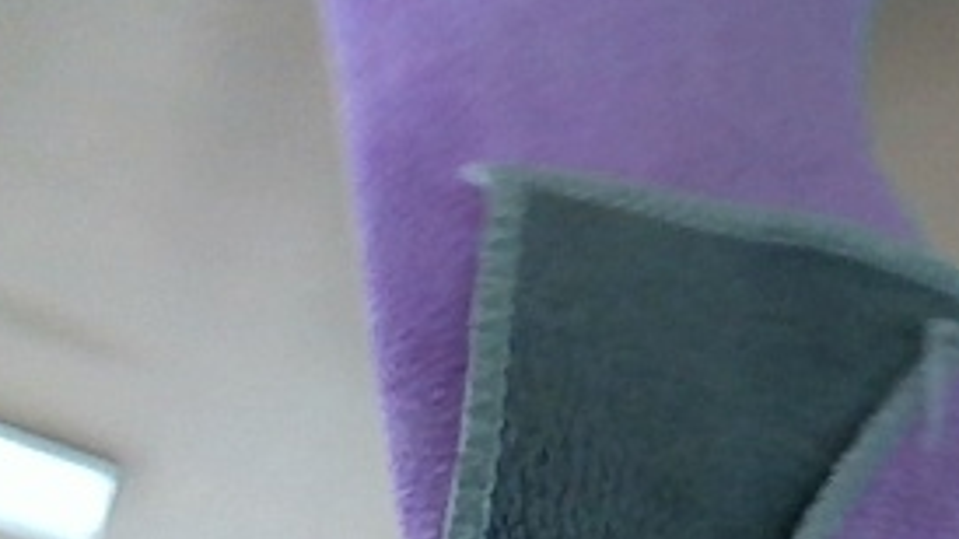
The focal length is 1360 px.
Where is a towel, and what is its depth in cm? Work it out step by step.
Pixel: (712, 432)
Opposite edges: (377, 352), (941, 262)
Size in pixels = √((941 − 377)² + (352 − 262)²) = 571 px
Real size ≈ 8.8 cm
Distance = focal length × real size ÷ size in pixels = 1360 × 8.8 ÷ 571 = 21.0 cm
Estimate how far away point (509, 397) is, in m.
0.186
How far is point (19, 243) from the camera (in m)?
0.633
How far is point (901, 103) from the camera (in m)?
0.498
